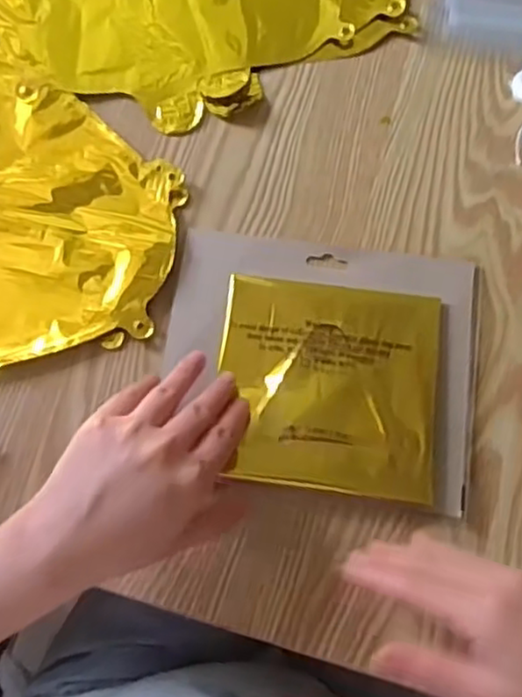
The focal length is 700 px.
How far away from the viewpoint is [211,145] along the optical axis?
19.38 inches

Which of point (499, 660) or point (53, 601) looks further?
point (53, 601)

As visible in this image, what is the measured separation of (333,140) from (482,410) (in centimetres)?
21.2

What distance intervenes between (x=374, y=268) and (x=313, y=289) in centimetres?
4.5

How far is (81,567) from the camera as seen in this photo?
349 millimetres

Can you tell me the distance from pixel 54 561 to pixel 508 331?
1.006ft

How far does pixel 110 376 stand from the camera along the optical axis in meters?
0.451

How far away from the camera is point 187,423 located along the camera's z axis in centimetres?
38.8

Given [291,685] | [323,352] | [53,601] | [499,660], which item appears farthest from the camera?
[291,685]

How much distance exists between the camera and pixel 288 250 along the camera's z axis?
18.45 inches

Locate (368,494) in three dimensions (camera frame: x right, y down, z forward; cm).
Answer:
(6.5, 8.7, 42.4)

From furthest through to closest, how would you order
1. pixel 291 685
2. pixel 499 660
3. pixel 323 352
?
pixel 291 685 → pixel 323 352 → pixel 499 660

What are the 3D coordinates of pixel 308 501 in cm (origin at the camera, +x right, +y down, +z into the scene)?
(2.9, 9.2, 42.8)

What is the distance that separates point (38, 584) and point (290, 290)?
22.8cm

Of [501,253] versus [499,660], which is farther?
[501,253]

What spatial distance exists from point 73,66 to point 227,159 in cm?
13.4

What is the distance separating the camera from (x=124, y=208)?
18.67 inches

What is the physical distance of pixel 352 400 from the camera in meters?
0.434

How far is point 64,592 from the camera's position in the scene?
0.352 meters

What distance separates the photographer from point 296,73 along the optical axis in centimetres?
50.5

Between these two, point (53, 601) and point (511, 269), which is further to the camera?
point (511, 269)

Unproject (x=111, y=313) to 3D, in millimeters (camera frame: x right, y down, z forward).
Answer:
(-98, -23, 456)

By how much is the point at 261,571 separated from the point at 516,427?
181 mm
